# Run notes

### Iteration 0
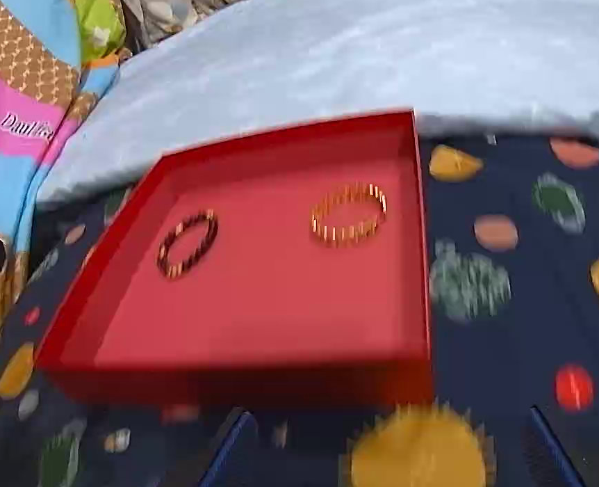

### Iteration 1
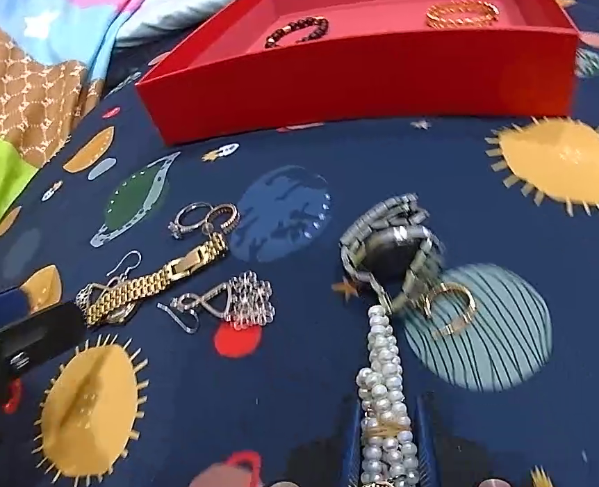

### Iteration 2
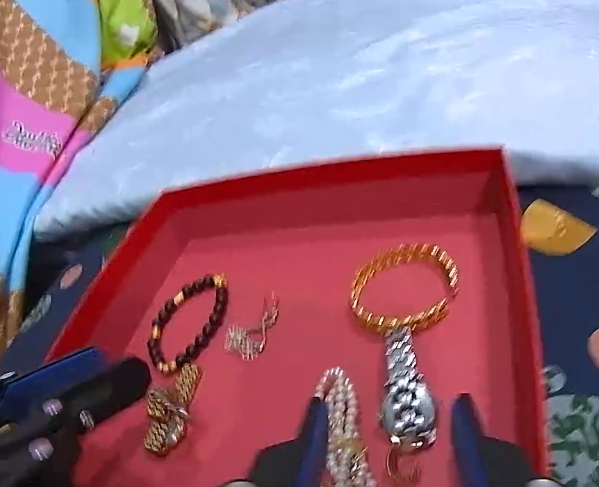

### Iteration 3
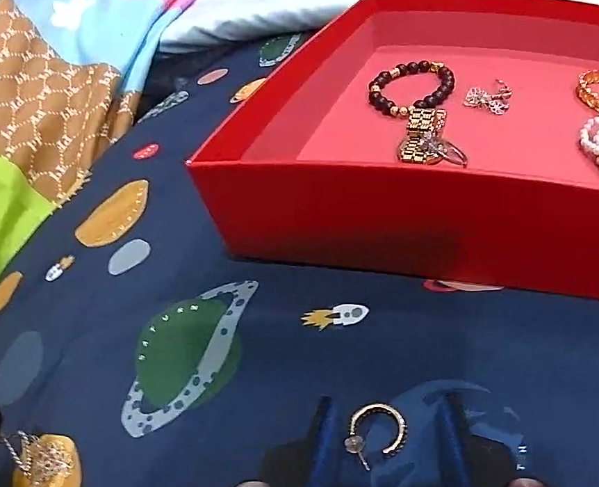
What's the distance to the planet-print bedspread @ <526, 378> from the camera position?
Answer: Around 111 millimeters.
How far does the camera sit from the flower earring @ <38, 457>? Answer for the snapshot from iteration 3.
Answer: Around 142 millimeters.
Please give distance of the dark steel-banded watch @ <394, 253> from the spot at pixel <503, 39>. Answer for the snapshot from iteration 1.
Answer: Around 115 millimeters.
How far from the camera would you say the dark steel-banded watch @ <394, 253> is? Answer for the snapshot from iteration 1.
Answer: Around 140 millimeters.
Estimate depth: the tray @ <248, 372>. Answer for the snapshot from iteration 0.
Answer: Around 188 millimeters.
